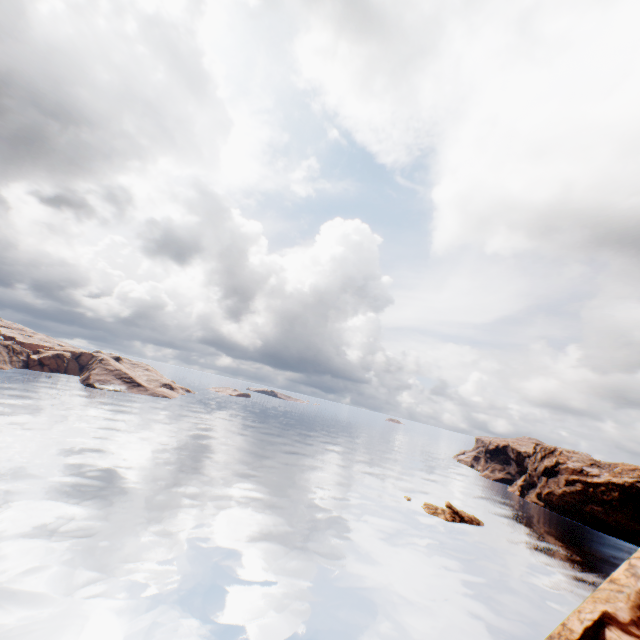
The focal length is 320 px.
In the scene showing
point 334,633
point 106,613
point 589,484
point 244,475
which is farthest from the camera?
point 589,484

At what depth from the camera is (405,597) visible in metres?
29.6

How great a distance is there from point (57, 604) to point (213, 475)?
30160 mm

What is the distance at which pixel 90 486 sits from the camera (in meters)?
37.2

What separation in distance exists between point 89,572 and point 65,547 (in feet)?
13.1

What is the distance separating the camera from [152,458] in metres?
51.4

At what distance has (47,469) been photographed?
39.0m

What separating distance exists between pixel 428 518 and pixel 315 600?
111ft

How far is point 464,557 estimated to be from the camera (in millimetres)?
41156

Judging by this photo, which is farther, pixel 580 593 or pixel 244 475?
pixel 244 475

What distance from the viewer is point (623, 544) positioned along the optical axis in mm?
63969

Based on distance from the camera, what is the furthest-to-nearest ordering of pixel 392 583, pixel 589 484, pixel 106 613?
pixel 589 484
pixel 392 583
pixel 106 613

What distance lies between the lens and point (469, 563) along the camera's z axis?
3972 centimetres

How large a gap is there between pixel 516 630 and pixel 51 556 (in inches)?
1552

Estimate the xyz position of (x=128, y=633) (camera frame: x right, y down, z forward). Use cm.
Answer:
(-1166, 1909, 1948)

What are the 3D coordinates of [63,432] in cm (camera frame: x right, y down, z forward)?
(-4343, 1905, 5419)

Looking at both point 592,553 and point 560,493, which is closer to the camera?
point 592,553

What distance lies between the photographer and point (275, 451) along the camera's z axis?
247 ft

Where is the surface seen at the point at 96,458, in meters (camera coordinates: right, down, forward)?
(-32.19, 19.95, 46.09)

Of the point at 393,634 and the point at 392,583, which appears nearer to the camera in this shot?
the point at 393,634

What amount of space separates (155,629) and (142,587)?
4.18 metres

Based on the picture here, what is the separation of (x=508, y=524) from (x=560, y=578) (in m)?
19.4

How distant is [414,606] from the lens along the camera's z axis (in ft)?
93.8
